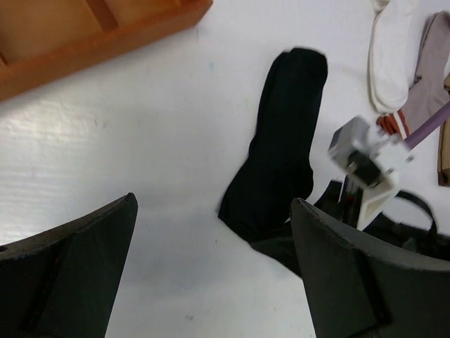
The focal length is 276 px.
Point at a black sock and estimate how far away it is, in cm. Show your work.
Position in the image: (288, 141)
Opposite edges: (258, 250), (288, 51)
Size in the image = sqrt((288 - 258)^2 + (250 - 51)^2) = 201 px
Actual size: about 23.9 cm
Distance = focal length * actual size / size in the image = 276 * 23.9 / 201 = 32.8 cm
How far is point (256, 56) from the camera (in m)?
0.32
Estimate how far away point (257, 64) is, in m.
0.32
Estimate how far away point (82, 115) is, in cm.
24.1
